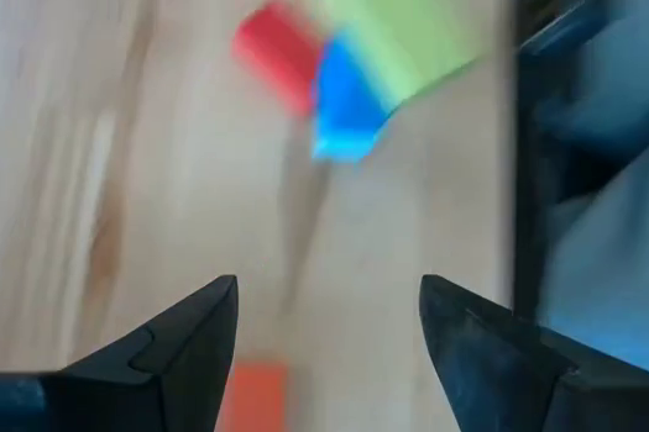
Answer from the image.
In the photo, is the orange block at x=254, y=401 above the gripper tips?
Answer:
No.
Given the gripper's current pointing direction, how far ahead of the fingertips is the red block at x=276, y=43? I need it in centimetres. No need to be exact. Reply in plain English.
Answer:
14 cm in the pointing direction.
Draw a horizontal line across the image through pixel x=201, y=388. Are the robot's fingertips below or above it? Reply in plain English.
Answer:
The robot's fingertips appear above pixel x=201, y=388 in the image.
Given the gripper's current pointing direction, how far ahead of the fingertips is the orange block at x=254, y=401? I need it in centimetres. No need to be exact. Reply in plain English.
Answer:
5 cm in the pointing direction.
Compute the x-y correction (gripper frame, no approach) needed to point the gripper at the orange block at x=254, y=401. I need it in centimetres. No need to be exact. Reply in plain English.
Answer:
Shift 3 cm left and 9 cm down.
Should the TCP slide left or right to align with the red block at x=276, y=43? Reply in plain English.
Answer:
Looks like left.
